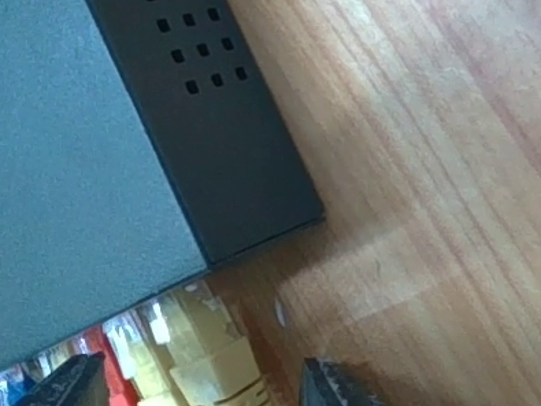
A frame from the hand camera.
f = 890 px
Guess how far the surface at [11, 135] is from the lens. Depth: 14.9 cm.
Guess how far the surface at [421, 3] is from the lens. Depth: 11.7 cm.
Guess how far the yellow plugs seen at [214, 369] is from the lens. Depth: 14.2 cm.
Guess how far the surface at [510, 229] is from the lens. Depth: 11.8 cm.
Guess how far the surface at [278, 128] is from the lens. Depth: 13.8 cm.
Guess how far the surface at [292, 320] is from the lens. Depth: 15.3 cm.
